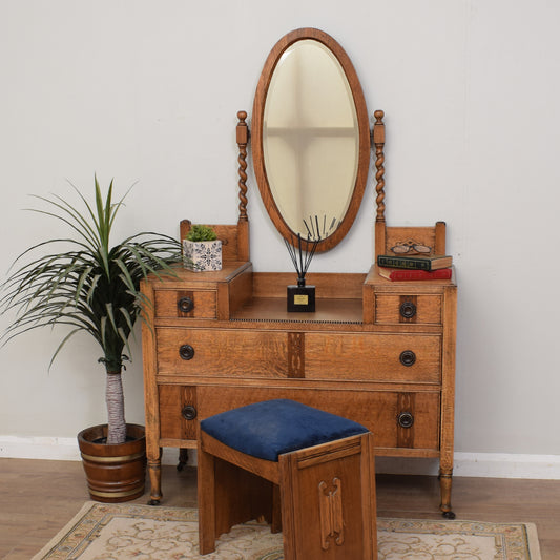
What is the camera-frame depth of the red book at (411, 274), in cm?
267.6
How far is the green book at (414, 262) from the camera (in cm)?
269.9
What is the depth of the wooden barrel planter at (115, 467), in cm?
291.4
